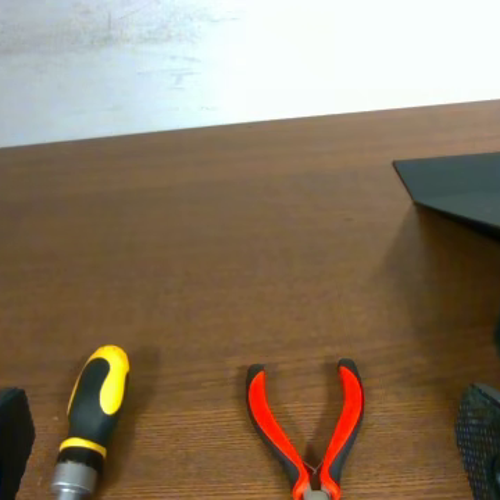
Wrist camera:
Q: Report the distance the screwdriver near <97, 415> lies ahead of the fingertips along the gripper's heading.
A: 10.9 centimeters from the fingertips.
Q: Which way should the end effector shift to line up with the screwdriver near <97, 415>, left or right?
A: It's left for the screwdriver near <97, 415>.
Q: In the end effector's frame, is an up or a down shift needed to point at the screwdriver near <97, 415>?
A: Move the gripper down.
